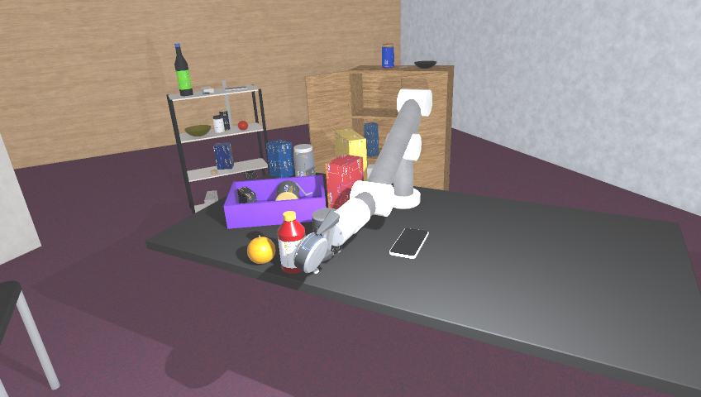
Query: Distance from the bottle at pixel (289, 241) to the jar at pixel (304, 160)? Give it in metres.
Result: 0.62 meters
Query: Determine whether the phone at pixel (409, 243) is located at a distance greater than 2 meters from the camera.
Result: no
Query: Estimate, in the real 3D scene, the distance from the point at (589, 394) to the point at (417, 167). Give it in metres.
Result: 1.54 meters
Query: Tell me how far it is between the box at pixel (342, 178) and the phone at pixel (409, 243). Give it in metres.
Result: 0.28 meters
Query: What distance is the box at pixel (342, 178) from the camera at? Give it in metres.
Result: 1.33 meters
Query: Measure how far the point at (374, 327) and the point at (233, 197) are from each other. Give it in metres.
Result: 0.86 meters
